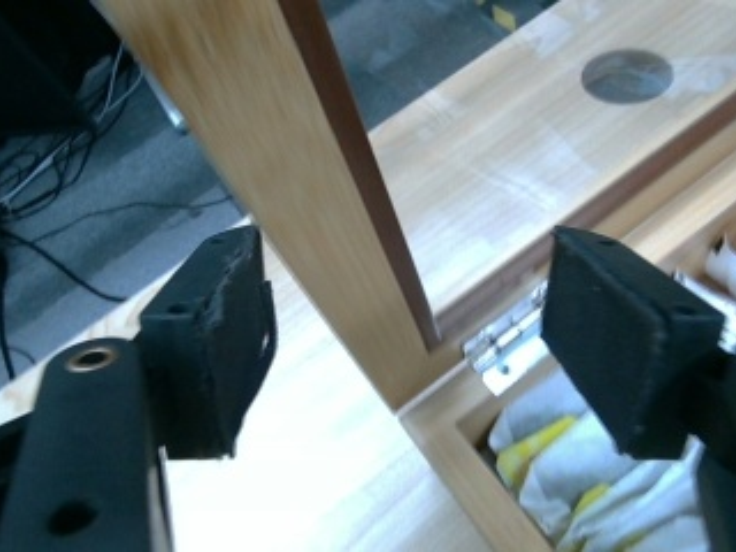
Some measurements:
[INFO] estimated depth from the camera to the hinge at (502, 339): 15.3 centimeters
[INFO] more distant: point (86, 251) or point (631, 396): Point (86, 251)
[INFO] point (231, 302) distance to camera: 8.8 centimeters
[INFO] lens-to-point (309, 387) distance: 24.2 centimeters
